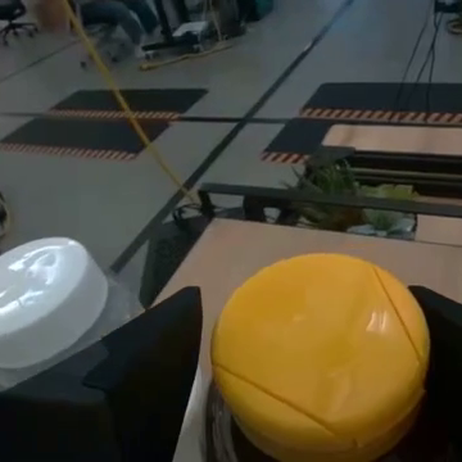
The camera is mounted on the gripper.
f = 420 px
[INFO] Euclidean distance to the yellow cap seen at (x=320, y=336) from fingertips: 1 inch
